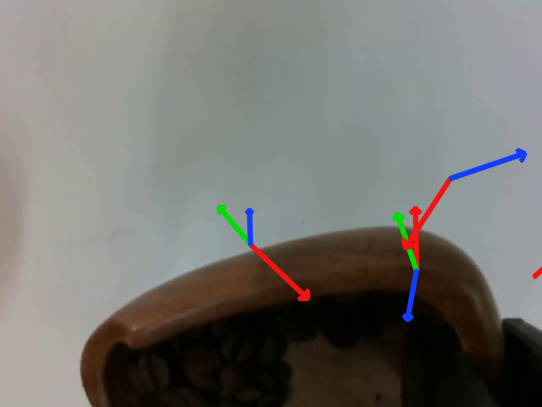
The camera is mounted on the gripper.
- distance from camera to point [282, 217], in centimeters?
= 31.6
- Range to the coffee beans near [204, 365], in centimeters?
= 12.0
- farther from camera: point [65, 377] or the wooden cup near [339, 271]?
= point [65, 377]
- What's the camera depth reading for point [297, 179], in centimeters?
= 31.6
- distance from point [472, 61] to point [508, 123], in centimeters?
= 4.4
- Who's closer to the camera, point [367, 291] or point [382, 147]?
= point [367, 291]
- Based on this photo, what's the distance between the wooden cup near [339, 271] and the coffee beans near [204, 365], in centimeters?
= 4.1
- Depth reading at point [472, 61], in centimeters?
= 31.9
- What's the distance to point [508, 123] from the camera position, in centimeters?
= 32.3
